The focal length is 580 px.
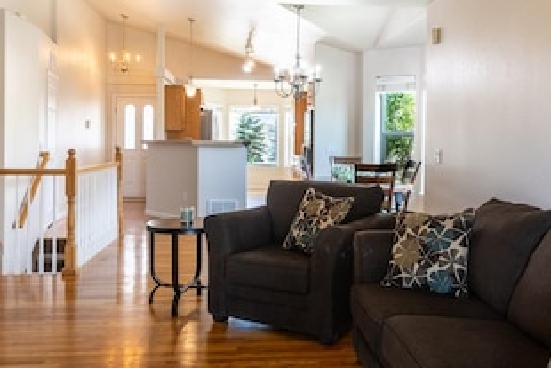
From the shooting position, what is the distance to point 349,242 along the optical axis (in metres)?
3.34

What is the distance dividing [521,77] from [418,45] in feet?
16.7

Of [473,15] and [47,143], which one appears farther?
[47,143]

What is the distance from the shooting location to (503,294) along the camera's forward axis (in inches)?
98.8

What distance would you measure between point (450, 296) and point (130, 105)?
9.59m

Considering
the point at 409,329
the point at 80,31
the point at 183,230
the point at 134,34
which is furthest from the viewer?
the point at 134,34

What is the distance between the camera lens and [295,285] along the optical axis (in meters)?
3.46

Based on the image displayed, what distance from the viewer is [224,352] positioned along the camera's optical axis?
3.34 metres

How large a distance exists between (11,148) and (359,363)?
4765 mm

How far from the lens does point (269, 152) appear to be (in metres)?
13.8

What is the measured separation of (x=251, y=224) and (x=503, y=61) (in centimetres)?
199

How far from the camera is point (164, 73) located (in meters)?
10.1

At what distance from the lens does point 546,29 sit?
307cm

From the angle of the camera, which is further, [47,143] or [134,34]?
[134,34]

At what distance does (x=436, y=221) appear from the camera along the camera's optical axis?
116 inches

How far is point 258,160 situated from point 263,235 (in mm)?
9772

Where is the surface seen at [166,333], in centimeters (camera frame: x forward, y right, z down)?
(370, -65, 91)

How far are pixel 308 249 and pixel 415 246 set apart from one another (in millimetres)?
952

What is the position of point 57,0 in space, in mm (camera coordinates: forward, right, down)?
(8125, -2856, -2449)

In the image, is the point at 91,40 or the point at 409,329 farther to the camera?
the point at 91,40

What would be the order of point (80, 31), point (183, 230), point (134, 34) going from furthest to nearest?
point (134, 34) → point (80, 31) → point (183, 230)

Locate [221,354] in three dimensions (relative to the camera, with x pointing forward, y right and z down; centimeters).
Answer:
(331, -28, 95)

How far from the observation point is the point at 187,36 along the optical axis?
11.0m
